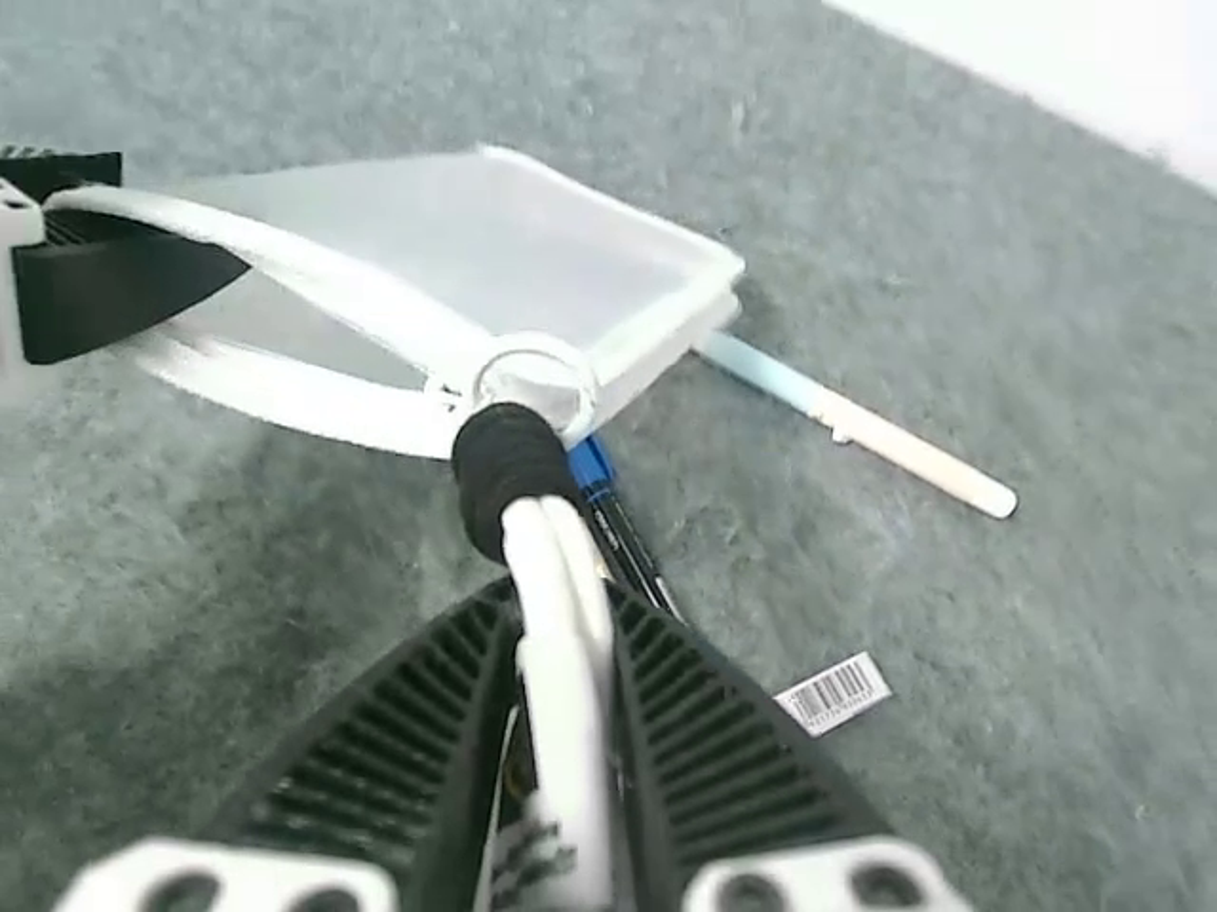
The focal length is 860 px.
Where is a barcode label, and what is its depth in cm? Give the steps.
Location: (835, 694)
Edge pixels: (822, 673), (847, 721)
Span in pixels = sqrt((847 - 822)^2 + (721 - 673)^2) = 54 px
Physical span ≈ 1.6 cm
Depth = focal length * physical span / span in pixels = 860 * 1.6 / 54 = 25.5 cm
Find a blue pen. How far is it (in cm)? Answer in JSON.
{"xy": [605, 498], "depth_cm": 29.8}
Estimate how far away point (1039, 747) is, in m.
0.273
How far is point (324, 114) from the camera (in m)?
0.387
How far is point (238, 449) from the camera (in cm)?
30.5
